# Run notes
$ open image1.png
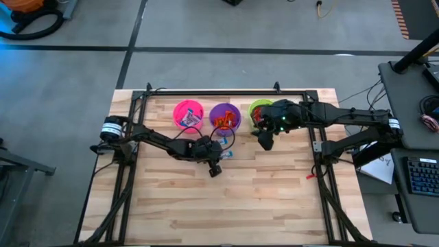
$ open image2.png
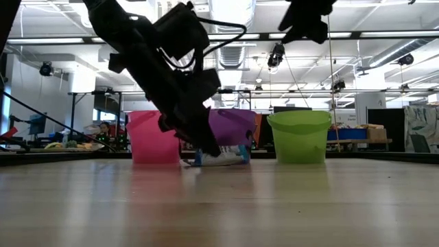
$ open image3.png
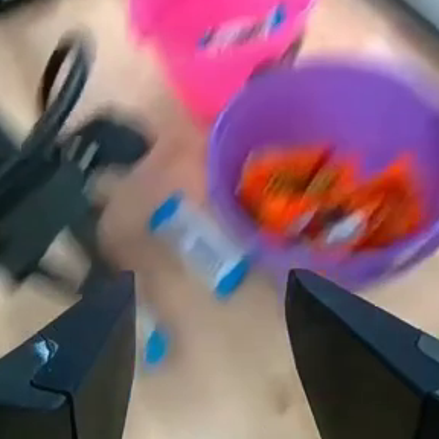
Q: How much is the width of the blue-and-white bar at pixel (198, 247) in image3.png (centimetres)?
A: About 3.8cm across.
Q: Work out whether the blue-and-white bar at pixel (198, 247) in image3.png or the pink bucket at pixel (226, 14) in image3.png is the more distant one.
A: Probably the pink bucket.
